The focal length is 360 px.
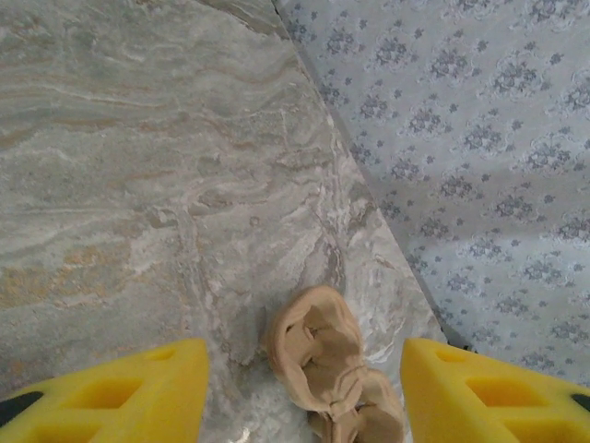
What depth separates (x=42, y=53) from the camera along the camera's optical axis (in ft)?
0.983

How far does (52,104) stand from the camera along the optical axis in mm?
295

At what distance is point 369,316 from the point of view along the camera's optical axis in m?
0.501

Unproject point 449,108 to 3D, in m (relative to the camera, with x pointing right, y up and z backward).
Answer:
(0.221, 0.167, -0.530)

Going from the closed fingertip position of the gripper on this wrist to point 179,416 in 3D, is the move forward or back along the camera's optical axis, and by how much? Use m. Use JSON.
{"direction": "back", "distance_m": 0.019}

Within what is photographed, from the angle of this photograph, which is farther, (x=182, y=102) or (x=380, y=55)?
(x=380, y=55)

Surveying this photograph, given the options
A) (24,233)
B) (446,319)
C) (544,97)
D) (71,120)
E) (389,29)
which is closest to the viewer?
(24,233)

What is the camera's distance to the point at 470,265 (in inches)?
24.48

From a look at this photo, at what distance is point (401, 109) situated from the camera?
570 mm

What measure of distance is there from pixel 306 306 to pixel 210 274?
9.9 centimetres

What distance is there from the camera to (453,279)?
2.147 ft

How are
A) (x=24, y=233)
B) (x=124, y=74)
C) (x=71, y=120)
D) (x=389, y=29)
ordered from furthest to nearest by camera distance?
(x=389, y=29)
(x=124, y=74)
(x=71, y=120)
(x=24, y=233)

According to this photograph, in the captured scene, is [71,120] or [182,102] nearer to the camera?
[71,120]

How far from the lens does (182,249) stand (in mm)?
341

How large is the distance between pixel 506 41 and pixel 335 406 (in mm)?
481

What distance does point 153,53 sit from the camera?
37.2cm

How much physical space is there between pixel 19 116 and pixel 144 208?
114 millimetres

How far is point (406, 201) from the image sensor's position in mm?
639

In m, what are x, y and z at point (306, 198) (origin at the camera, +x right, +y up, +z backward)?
(0.009, 0.030, -0.474)

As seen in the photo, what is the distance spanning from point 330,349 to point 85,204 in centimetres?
28.1

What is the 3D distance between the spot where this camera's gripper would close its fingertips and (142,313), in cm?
25.2

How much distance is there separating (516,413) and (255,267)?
0.345 m

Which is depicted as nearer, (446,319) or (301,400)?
(301,400)

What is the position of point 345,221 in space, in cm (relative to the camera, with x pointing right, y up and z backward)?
(6.5, 0.1, -51.8)

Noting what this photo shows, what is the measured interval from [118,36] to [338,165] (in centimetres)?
31.8

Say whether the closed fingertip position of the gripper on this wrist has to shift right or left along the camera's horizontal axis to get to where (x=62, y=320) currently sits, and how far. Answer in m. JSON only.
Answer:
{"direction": "left", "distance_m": 0.176}

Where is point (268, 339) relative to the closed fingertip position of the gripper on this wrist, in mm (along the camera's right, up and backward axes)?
(-29, -72, -237)
